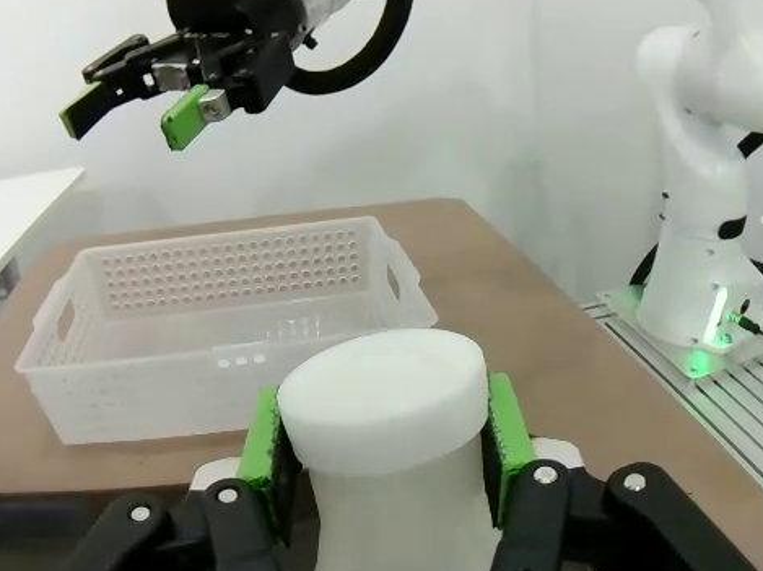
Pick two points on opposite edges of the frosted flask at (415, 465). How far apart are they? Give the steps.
Real size ≈ 4.0 cm
Edge pixels: (310, 476), (480, 459)
Apparent size = √((480 − 310)² + (476 − 459)²) = 171 px
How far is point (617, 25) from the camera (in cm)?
153.3
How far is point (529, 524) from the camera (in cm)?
9.0
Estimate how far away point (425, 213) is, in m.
0.78
